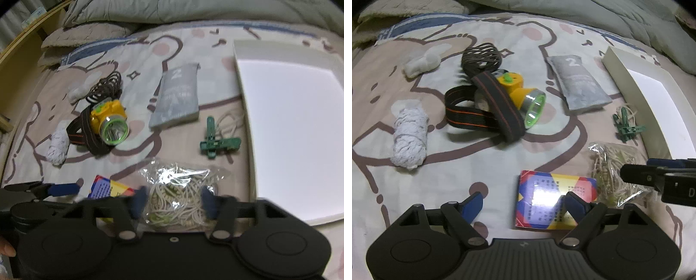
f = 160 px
* **point (434, 224) vs point (539, 186) farther:** point (539, 186)
* **straight-line distance point (551, 90) to the colourful box at (541, 194) (m):** 0.168
* **measured depth of the colourful box at (541, 194) (m):** 0.153
* **estimated depth of point (619, 129) (m):** 0.210
* **lens-to-point (652, 120) distance (m):** 0.192
* **more distant of point (560, 66) / point (481, 172):** point (560, 66)
* **distance between point (652, 120) and point (481, 172) (m):** 0.265
